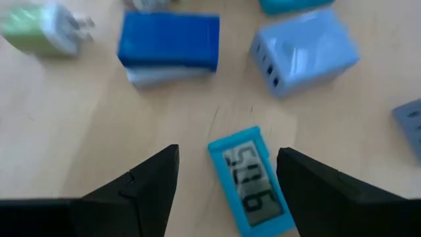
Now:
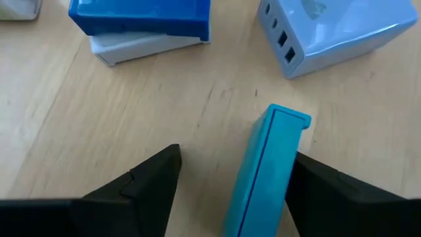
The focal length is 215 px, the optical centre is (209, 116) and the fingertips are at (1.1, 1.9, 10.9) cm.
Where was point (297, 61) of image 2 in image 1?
[281, 86]
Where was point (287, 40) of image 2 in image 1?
[273, 71]
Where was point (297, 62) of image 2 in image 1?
[281, 87]
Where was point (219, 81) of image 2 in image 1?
[224, 101]
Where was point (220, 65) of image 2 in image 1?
[224, 89]
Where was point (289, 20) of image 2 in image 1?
[274, 58]
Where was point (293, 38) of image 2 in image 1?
[277, 70]
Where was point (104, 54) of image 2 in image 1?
[138, 82]
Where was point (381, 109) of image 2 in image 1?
[342, 120]
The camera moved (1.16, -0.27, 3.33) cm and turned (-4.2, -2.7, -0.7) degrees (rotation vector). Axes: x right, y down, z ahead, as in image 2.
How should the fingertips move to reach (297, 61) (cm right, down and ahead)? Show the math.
In image 1: (281, 86)
Lens distortion: small
Corrected for the turn = (281, 86) rotated by (4.2, 2.7, 0.7) degrees = (294, 70)
Parallax in y = 70 − 61 = 9 px, too small to triangulate
Estimated depth ≈ 9.8 cm
Right of the camera = (x − centre x) × depth ÷ focal length = (297 − 209) × 9.8 ÷ 215 = 4.0 cm
Down from the camera = (y − centre y) × depth ÷ focal length = (61 − 116) × 9.8 ÷ 215 = -2.5 cm
Offset = (right, down, depth) − fingertips = (4.0, -2.5, 9.8) − (1.1, 1.9, 10.9) = (2.9, -4.4, -1.1) cm
If I closed now, would that point be between the fingertips? no
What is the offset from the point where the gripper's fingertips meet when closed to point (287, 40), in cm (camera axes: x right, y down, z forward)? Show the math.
In image 1: (273, 71)
Lens distortion: small
Corrected for the turn = (273, 71) rotated by (4.2, 2.7, 0.7) degrees = (286, 54)
Parallax in y = 54 − 40 = 14 px
Pixels from centre = 54 − 116 = -62 px
Depth = (focal length × move down − pixels from centre × move ahead) ÷ parallax = (215 × (-0.27) − (-62) × 3.33) ÷ 14 = (-58.05 − (-206.46)) ÷ 14 = 148.41 ÷ 14 = 10.6 cm
Right of the camera = (x − centre x) × depth ÷ focal length = (287 − 209) × 10.6 ÷ 215 = 3.8 cm
Down from the camera = (y − centre y) × depth ÷ focal length = (40 − 116) × 10.6 ÷ 215 = -3.7 cm
Offset = (right, down, depth) − fingertips = (3.8, -3.7, 10.6) − (1.1, 1.9, 10.9) = (2.7, -5.6, -0.3) cm
If I closed now, would that point be between the fingertips? no
